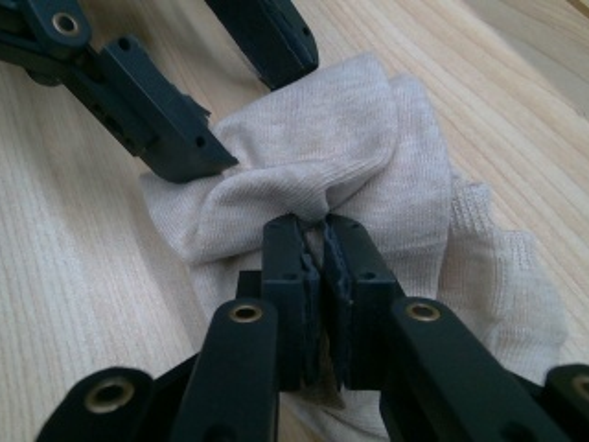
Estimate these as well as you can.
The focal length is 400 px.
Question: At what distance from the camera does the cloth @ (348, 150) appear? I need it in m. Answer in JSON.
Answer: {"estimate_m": 0.093}

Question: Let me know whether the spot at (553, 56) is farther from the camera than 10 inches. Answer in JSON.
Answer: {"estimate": false}

